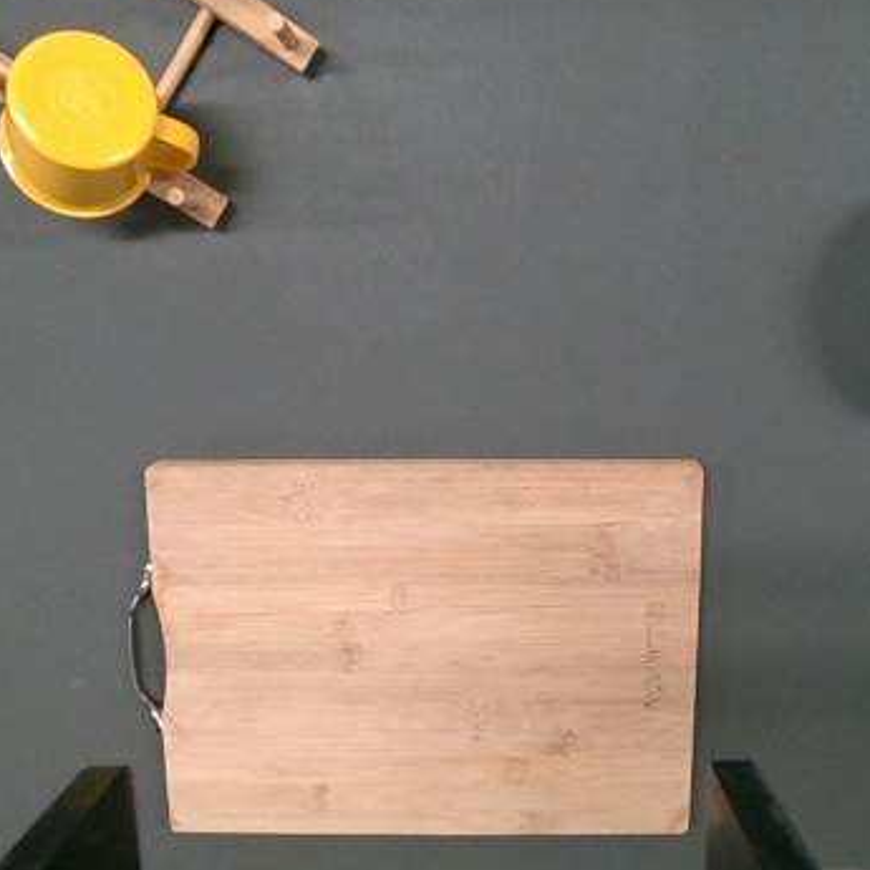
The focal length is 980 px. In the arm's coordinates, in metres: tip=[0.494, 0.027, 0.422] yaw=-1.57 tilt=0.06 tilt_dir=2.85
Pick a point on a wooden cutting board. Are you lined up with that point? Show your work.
Wooden cutting board: pixel (424, 646)
Going straight down, the gripper lands at: (483, 454)
Error right in the image ≈ -0.038 m
Error up in the image ≈ -0.117 m
Image right, in the arm's axes = (cos(yaw), sin(yaw)) = (cos(-1.57), sin(-1.57)) = (0.001, -1.000)
Image up, in the arm's axes = (-sin(yaw), cos(yaw)) = (1.000, 0.001)
Move = error right × image right + error up × image up = -0.038 × (0.001, -1.000) + (-0.117) × (1.000, 0.001) = (-0.117, 0.038) m
Target = tip + move = (0.494, 0.027) + (-0.117, 0.038) = (0.377, 0.065) m
Length of the move = √((-0.117)² + 0.038²) = 0.123 m
Lined up (within 0.02 m)? 0.123 ≥ 0.02, so no
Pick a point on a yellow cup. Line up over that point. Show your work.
Yellow cup: pixel (84, 132)
Going straight down, the gripper lands at: (483, 454)
Error right in the image ≈ -0.182 m
Error up in the image ≈ 0.173 m
Image right, in the arm's axes = (cos(yaw), sin(yaw)) = (cos(-1.57), sin(-1.57)) = (0.001, -1.000)
Image up, in the arm's axes = (-sin(yaw), cos(yaw)) = (1.000, 0.001)
Move = error right × image right + error up × image up = -0.182 × (0.001, -1.000) + 0.173 × (1.000, 0.001) = (0.173, 0.182) m
Target = tip + move = (0.494, 0.027) + (0.173, 0.182) = (0.667, 0.209) m
Length of the move = √(0.173² + 0.182²) = 0.251 m
Already lined up (within 0.02 m)? 0.251 ≥ 0.02, so no
